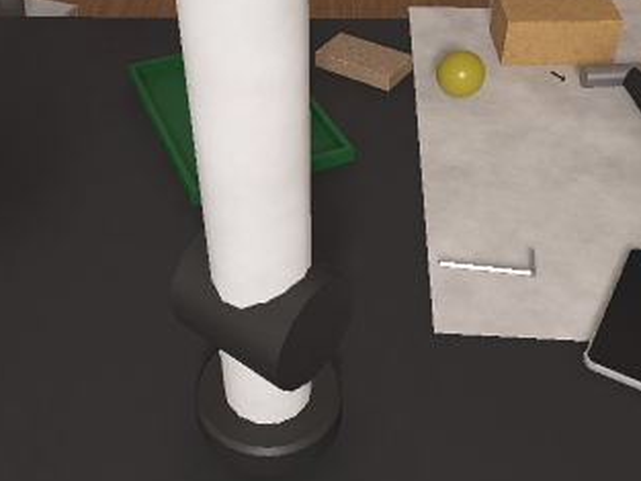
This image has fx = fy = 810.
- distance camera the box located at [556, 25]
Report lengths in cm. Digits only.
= 98.8
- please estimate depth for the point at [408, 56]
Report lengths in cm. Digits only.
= 100.7
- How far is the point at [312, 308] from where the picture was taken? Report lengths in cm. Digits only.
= 51.9
